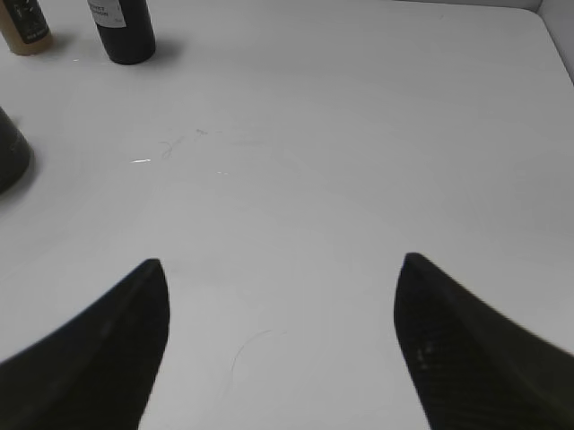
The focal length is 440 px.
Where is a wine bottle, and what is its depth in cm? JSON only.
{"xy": [123, 30], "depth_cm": 48.6}
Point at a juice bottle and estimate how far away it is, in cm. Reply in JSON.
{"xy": [25, 27], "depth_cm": 50.8}
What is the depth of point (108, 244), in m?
0.366
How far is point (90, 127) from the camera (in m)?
0.454
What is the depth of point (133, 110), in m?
0.471
